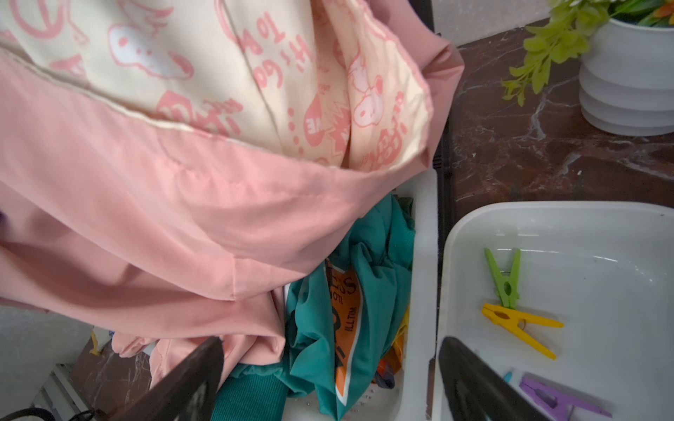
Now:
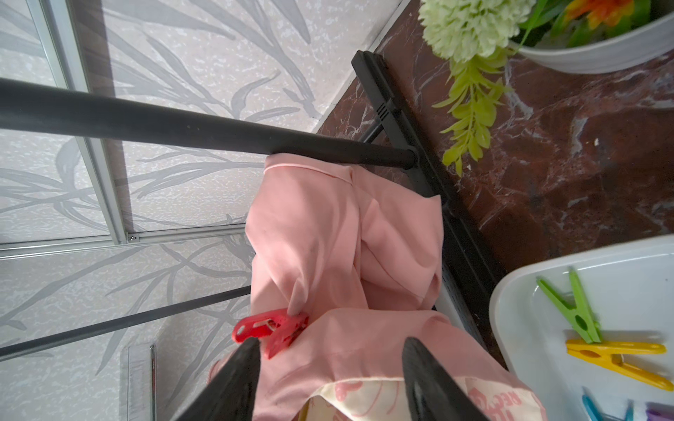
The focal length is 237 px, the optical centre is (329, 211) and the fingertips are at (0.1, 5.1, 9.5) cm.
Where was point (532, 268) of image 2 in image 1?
[493, 206]
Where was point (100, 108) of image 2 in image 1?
out of view
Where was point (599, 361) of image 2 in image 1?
[506, 323]
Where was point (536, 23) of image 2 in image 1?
[630, 8]
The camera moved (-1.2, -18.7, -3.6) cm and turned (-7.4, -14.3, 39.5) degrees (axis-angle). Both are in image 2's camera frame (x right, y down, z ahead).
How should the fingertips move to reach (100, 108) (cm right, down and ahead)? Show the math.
In image 1: out of view, so can't triangulate
Depth ≈ 12.5 cm
Right of the camera ≈ -12.1 cm
Down from the camera ≈ -5.1 cm
From the fingertips = (right, down, depth) - fingertips = (-12.1, -5.1, 12.5) - (0.1, 5.1, 9.5) = (-12.2, -10.2, 3.0) cm
Between the fingers? no
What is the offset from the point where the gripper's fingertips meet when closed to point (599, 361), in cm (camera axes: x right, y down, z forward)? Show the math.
In image 1: (506, 323)
Lens distortion: small
Without the rotation = (506, 323) rotated by (7.4, 14.3, -39.5) degrees = (647, 121)
Parallax in y = 121 - 361 = -240 px
Pixels from centre = 121 - 211 = -90 px
Depth = (focal length · move down - pixels from centre · move ahead) / parallax = (237 · (-18.7) - (-90) · (-3.6)) / (-240) = (-4431.9 - 324) / (-240) = -4755.9 / (-240) = 19.8 cm
Right of the camera ≈ 22.6 cm
Down from the camera ≈ 11.7 cm
From the fingertips = (right, down, depth) - fingertips = (22.6, 11.7, 19.8) - (0.1, 5.1, 9.5) = (22.5, 6.6, 10.3) cm
Between the fingers? no
